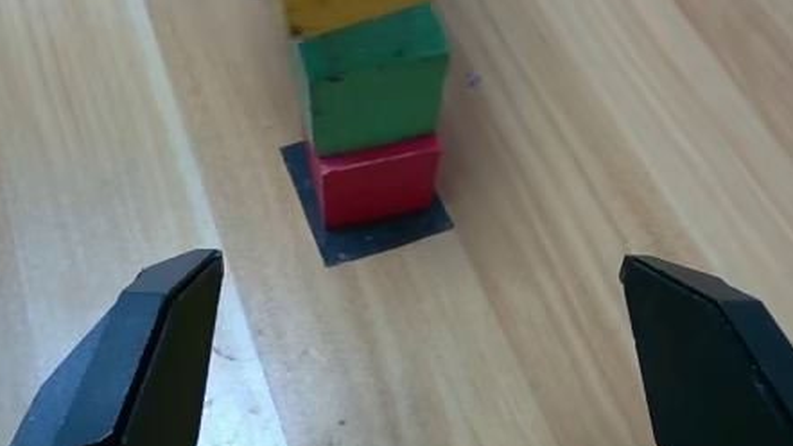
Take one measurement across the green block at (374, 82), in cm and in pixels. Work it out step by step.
Physical span ≈ 4.3 cm
Endpoints: (302, 102), (447, 62)
Apparent span = √((447 - 302)² + (102 - 62)²) = 150 px
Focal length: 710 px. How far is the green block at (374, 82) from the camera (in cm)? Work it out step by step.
Distance from the camera = focal length · physical span / apparent span = 710 · 4.3 / 150 = 20.4 cm
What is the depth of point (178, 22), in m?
0.301
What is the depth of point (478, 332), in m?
0.242
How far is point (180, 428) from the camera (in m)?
0.102
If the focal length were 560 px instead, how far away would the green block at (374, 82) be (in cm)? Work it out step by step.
Distance from the camera = focal length · physical span / apparent span = 560 · 4.3 / 150 = 16.1 cm
